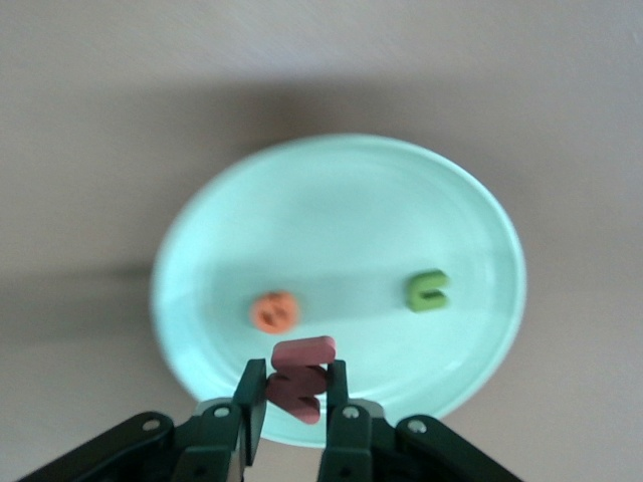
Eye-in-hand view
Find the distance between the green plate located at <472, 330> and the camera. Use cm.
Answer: Roughly 23.4 cm from the viewpoint.
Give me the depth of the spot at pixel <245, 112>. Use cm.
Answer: About 18.9 cm.
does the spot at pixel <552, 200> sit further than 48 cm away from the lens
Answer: no
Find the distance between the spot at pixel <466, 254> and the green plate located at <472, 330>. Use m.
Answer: Roughly 0.050 m in a straight line.
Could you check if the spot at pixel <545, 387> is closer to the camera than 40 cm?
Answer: yes
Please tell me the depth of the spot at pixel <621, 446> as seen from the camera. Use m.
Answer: It's about 0.300 m away.
